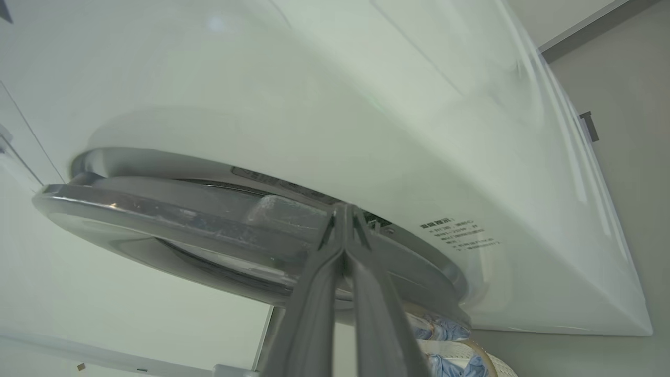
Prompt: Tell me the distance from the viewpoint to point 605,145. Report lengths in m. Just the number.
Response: 0.478

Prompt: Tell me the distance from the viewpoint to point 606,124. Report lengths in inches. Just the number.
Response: 19.4

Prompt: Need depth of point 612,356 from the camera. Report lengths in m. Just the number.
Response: 0.335

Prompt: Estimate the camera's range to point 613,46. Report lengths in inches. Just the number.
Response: 22.0

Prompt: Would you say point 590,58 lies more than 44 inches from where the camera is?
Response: no

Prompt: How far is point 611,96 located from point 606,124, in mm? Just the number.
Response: 76

